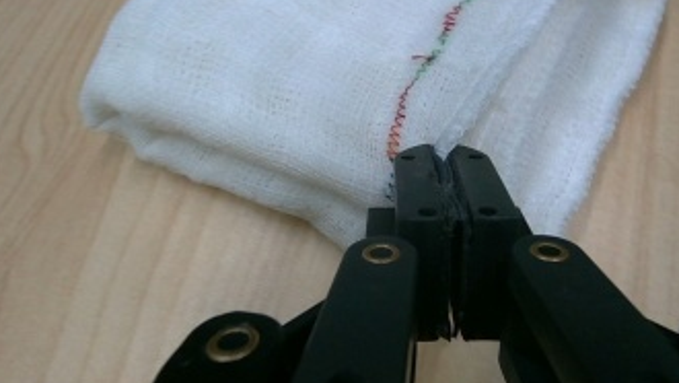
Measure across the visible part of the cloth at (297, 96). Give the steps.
Actual size: about 15.6 cm
Edge pixels: (81, 96), (624, 96)
Size in the image = 624 - 81 = 543 px
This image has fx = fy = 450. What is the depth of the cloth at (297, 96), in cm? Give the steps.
Depth = focal length * actual size / size in the image = 450 * 15.6 / 543 = 12.9 cm
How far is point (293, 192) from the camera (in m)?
0.12
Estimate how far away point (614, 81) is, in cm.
13.5
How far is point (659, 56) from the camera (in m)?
0.15
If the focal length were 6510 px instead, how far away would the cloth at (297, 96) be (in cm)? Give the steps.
Depth = focal length * actual size / size in the image = 6510 * 15.6 / 543 = 187.0 cm
